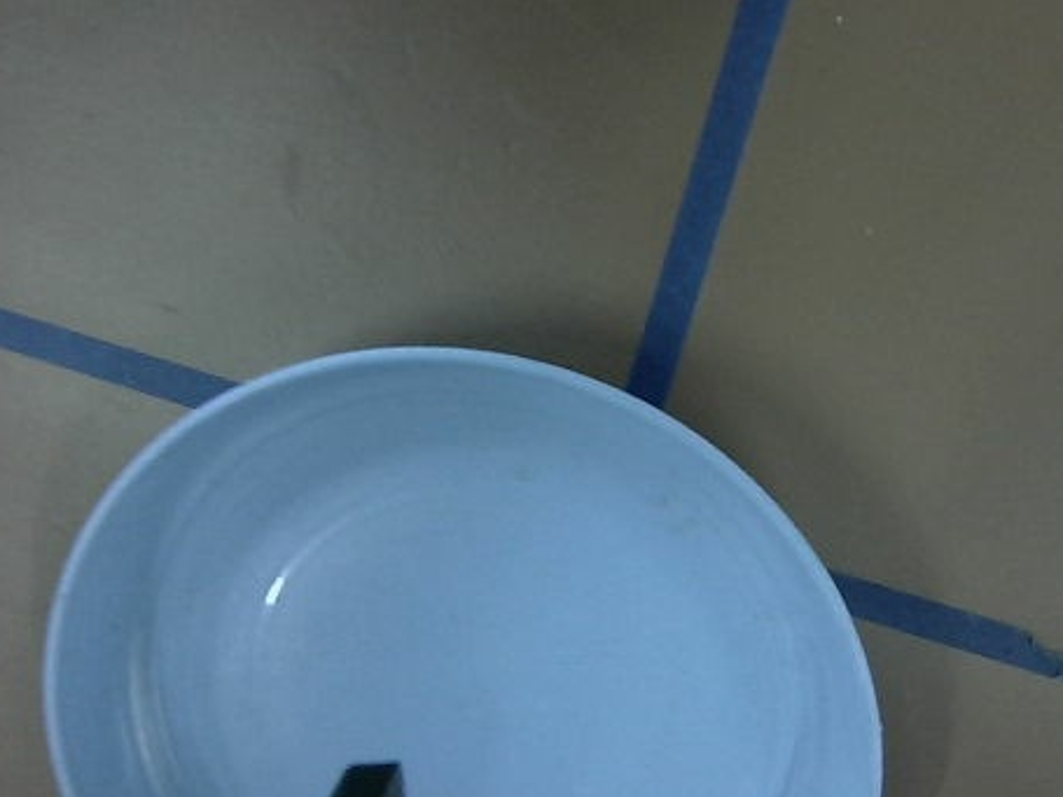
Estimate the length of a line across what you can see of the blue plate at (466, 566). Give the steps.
True span ~ 18.8 cm
Edge pixels: (47, 649), (860, 649)
Span in the image = 860 - 47 = 813 px
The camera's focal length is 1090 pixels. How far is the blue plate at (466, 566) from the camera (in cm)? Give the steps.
Distance from the camera = focal length * true span / span in the image = 1090 * 18.8 / 813 = 25.2 cm
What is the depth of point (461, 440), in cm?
24.7
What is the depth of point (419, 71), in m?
0.24
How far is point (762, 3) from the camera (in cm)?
22.9
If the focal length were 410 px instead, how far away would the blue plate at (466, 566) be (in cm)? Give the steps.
Distance from the camera = focal length * true span / span in the image = 410 * 18.8 / 813 = 9.5 cm
